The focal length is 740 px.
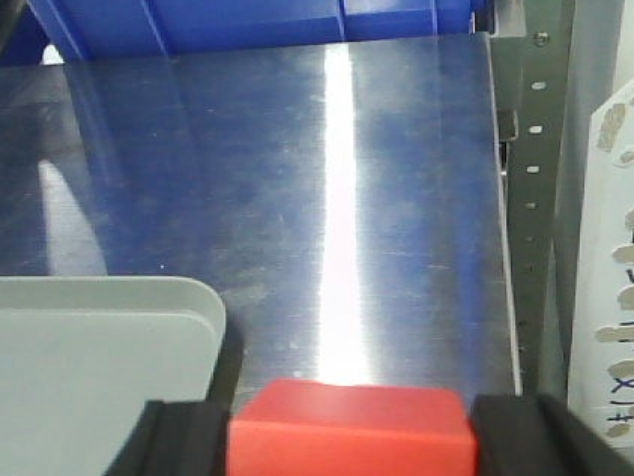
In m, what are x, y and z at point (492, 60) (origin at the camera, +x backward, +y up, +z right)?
(-0.522, 0.125, 0.123)

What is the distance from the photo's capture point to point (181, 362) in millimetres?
340

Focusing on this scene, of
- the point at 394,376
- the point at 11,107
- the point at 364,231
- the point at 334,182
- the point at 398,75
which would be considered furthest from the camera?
the point at 11,107

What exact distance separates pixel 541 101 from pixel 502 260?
1.051 ft

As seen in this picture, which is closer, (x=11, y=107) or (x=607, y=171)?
(x=11, y=107)

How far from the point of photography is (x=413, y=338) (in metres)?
0.328

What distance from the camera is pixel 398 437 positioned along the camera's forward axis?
0.096 meters

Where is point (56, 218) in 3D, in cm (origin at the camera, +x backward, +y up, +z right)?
(-43.5, 1.1, -14.9)

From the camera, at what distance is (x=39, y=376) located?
35.0 cm

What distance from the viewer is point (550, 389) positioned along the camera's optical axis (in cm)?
108.3

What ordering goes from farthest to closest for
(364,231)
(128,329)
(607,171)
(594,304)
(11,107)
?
(594,304)
(607,171)
(11,107)
(364,231)
(128,329)

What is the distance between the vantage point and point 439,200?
389mm

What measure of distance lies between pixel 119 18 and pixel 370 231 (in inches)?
10.33

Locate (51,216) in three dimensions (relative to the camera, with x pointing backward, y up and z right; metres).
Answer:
(-0.437, 0.012, -0.152)

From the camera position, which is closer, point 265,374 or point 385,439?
point 385,439

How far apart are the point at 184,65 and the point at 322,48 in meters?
0.099

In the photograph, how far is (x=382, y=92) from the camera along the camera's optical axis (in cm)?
46.9

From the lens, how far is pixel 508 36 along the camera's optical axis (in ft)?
1.671

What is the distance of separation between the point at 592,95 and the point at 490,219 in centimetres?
45.6

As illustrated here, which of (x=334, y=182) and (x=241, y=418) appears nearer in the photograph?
(x=241, y=418)

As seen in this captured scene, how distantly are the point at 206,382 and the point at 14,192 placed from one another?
0.702 feet

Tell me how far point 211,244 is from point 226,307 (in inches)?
1.87

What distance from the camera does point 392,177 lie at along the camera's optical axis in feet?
1.338
